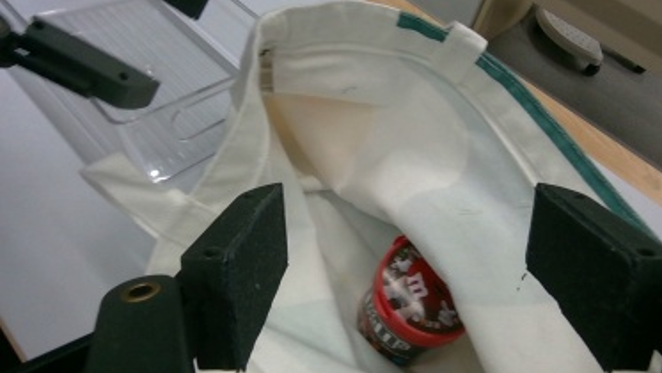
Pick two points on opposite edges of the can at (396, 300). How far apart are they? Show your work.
True size: about 5.2 cm
Edge pixels: (375, 274), (435, 347)
Size in the image = sqrt((435 - 375)^2 + (347 - 274)^2) = 94 px
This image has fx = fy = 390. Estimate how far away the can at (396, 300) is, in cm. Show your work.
Depth = focal length * true size / size in the image = 390 * 5.2 / 94 = 21.6 cm
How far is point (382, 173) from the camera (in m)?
0.293
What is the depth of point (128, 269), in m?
0.266
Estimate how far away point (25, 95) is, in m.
0.331
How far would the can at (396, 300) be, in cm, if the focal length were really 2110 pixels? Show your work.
Depth = focal length * true size / size in the image = 2110 * 5.2 / 94 = 116.7 cm
